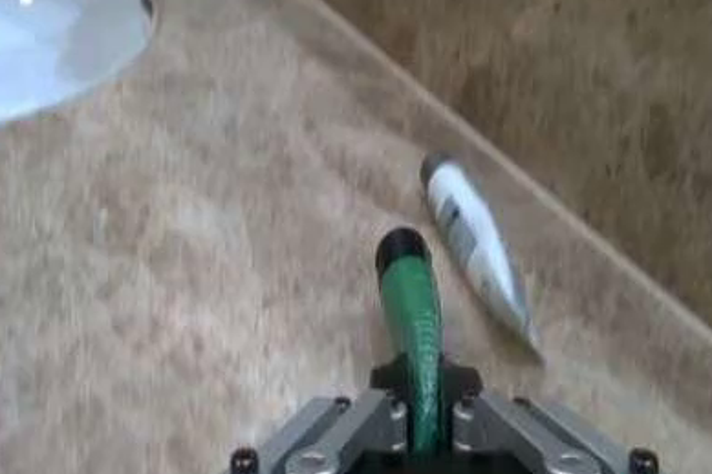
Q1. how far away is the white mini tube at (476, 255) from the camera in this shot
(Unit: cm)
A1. 28.9 cm

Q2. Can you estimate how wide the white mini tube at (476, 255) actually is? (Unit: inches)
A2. 1.0 in

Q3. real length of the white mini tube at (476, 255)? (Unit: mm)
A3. 103 mm

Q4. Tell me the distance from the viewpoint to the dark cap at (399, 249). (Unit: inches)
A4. 10.0 in

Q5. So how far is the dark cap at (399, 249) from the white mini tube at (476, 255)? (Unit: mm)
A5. 52 mm

